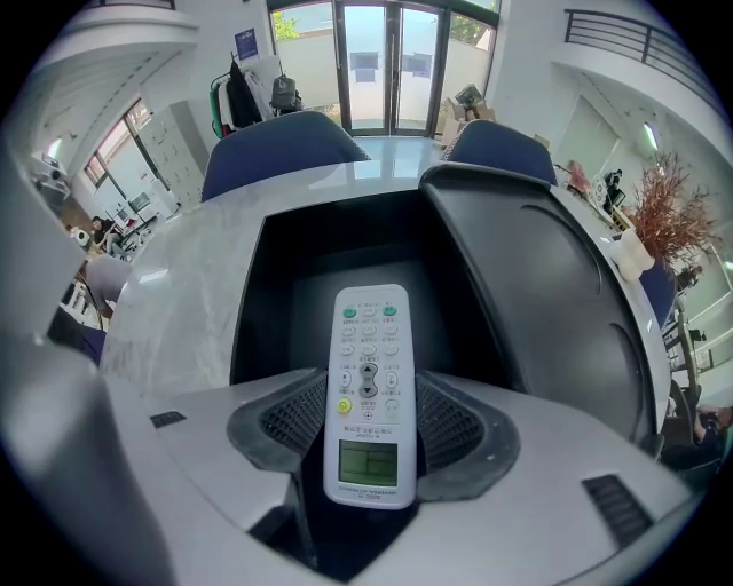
1. So is the remote control further from the camera than 20 cm, would you say?
No
2. Could you estimate how far the spot at <494, 218> is from the camera in cm?
Depth: 8.8 cm.
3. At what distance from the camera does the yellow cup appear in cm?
I can't spot any yellow cup.
4. Estimate, in the real 3D scene, the distance from the black box at <345, 246> to the spot at <338, 251>. (Unit: cm)
Somewhere around 0.8 cm.
